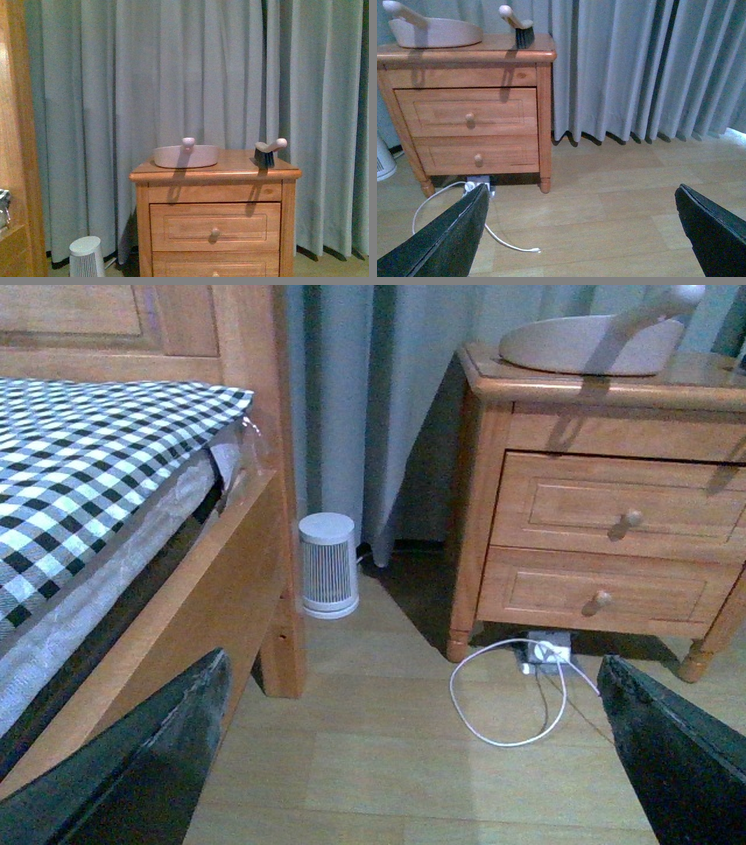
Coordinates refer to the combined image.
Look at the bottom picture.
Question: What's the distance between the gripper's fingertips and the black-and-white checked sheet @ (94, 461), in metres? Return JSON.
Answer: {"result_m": 0.264}

